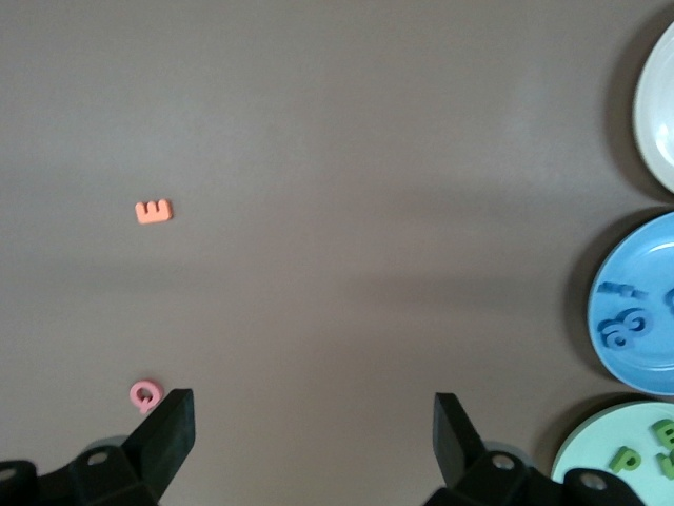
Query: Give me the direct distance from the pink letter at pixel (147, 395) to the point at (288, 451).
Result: They're about 170 millimetres apart.
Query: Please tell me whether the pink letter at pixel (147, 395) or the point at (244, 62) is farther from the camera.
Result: The pink letter at pixel (147, 395) is deeper.
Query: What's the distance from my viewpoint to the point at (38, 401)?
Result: Depth: 455 millimetres.
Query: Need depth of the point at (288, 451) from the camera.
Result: I'd estimate 468 millimetres.
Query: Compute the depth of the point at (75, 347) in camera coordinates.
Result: It's 442 millimetres away.
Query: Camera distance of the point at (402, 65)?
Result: The camera is 384 millimetres from the point at (402, 65).
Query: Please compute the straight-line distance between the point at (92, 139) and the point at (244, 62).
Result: They're about 168 millimetres apart.
